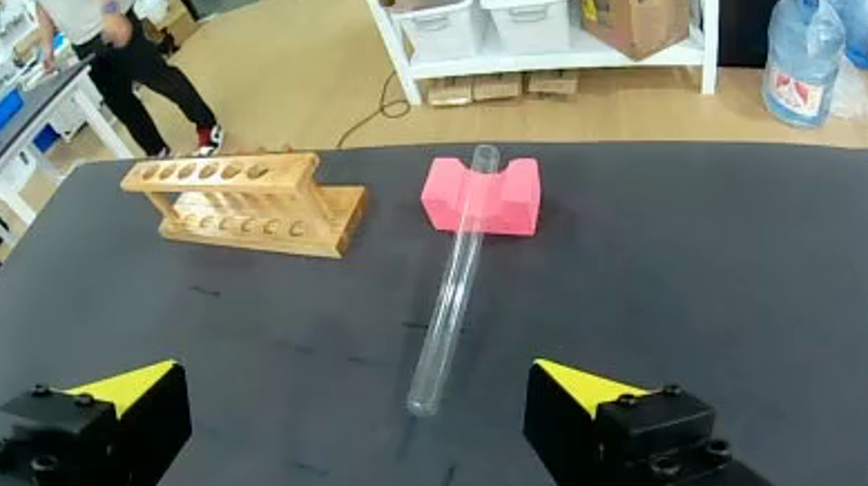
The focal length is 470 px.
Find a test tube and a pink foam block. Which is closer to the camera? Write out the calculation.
Test tube: pixel (434, 364), depth ≈ 28.6 cm
Pink foam block: pixel (507, 190), depth ≈ 31.7 cm
Comparison: 28.6 < 31.7
Answer: test tube
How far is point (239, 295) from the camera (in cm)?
39.6
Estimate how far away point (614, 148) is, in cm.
35.7
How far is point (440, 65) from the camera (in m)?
1.677
